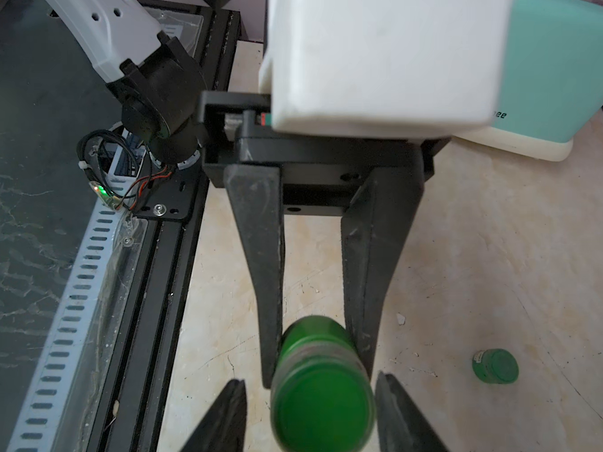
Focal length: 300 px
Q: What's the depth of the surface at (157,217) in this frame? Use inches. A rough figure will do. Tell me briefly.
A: Roughly 15 in from the viewpoint.
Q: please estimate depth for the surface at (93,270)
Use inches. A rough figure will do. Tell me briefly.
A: 14 in or so.
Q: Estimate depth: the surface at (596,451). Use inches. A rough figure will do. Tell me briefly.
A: About 13 in from the camera.
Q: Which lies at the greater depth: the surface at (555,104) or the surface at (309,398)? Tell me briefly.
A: That's the surface at (555,104).
